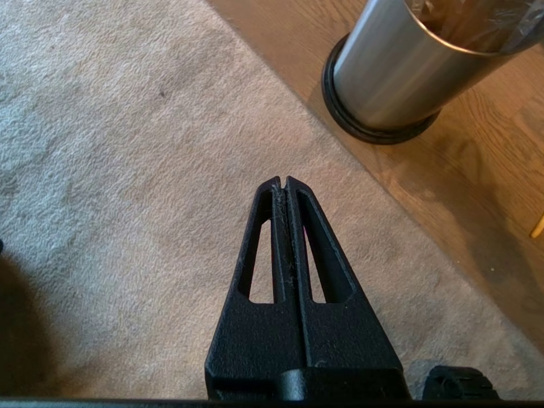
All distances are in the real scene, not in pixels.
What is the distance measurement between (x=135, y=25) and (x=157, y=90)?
5.42 inches

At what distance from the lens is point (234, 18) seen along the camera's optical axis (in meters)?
0.710

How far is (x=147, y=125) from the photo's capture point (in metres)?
0.669

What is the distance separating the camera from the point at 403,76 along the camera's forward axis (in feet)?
1.611

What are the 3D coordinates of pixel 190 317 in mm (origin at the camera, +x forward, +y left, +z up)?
(631, 142, -197)

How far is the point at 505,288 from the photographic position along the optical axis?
67.9 centimetres

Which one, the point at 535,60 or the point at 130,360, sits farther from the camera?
the point at 535,60

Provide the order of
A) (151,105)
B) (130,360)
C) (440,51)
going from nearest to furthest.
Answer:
1. (440,51)
2. (130,360)
3. (151,105)

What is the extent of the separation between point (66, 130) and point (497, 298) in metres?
0.834

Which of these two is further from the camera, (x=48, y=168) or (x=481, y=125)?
(x=481, y=125)

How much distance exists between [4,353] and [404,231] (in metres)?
0.732

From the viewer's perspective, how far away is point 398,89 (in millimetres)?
524

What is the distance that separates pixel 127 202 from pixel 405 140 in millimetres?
518

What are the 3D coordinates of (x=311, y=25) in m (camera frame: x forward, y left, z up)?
(0.725, -0.076, 0.345)

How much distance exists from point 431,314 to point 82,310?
0.610 meters

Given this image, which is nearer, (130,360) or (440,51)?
(440,51)

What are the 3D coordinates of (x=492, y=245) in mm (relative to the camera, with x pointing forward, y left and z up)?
(688, -397, -76)

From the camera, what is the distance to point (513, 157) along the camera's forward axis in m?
0.712

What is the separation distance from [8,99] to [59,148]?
0.139 meters

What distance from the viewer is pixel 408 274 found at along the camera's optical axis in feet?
2.193

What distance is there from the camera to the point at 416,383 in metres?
0.634

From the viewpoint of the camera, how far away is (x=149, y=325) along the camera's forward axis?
62.4 centimetres

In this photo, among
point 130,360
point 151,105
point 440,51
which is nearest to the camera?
point 440,51
